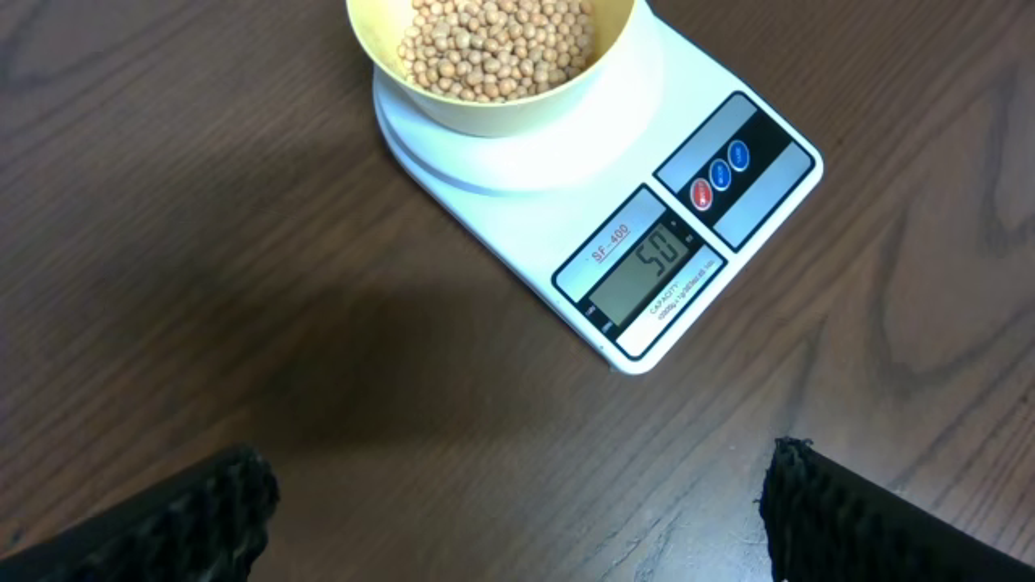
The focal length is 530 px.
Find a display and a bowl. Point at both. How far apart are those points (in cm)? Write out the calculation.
Display: pixel (652, 261), depth ≈ 24.7 cm
Bowl: pixel (523, 112), depth ≈ 20.5 cm
Offset across the image ≈ 8.2 cm
Depth offset = 24.7 − 20.5 = 4.2 cm
Straight-line distance = √(offset across the image² + depth offset²) = √(8.2² + 4.2²) = 9.2 cm
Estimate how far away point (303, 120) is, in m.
0.286
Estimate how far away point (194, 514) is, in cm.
7.7
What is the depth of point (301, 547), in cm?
22.7
